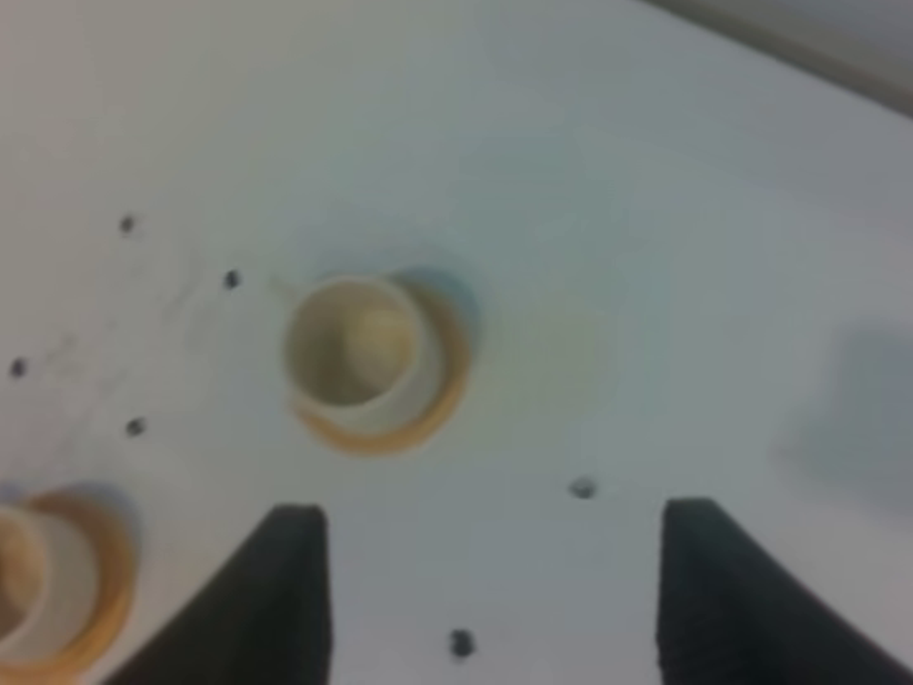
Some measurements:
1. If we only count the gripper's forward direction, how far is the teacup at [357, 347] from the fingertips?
Approximately 10.3 inches
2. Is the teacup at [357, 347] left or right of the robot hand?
Left
